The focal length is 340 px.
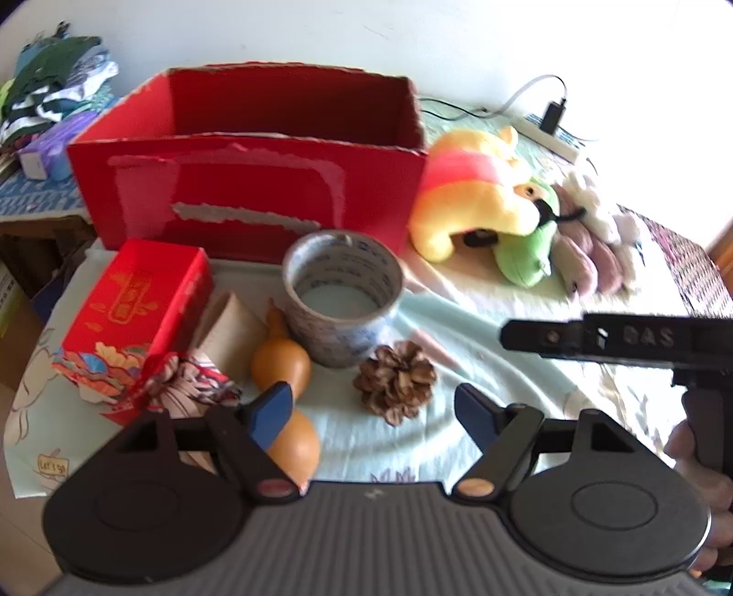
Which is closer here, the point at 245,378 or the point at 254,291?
the point at 245,378

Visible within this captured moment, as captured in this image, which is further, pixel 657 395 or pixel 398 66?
pixel 398 66

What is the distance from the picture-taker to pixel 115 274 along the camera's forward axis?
199mm

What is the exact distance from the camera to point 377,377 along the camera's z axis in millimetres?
203

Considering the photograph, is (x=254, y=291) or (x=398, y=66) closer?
(x=254, y=291)

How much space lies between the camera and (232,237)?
0.841ft

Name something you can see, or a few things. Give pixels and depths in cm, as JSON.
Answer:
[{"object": "brown pine cone", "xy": [395, 382], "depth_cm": 20.3}]

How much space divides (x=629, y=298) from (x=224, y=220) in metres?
0.436

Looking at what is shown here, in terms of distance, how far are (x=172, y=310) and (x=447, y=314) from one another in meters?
0.204

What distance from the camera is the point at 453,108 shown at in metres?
0.620

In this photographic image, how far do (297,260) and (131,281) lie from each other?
0.126m

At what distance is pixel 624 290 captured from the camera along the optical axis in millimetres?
336

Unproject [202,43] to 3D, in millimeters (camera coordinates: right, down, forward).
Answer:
(-404, -604, 535)

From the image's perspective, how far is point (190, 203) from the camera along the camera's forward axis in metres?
0.230

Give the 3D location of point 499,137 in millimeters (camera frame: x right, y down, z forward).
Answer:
(134, -183, 324)

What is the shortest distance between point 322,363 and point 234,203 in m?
0.134

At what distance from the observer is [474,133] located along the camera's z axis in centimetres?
30.5

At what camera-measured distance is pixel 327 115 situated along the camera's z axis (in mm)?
348
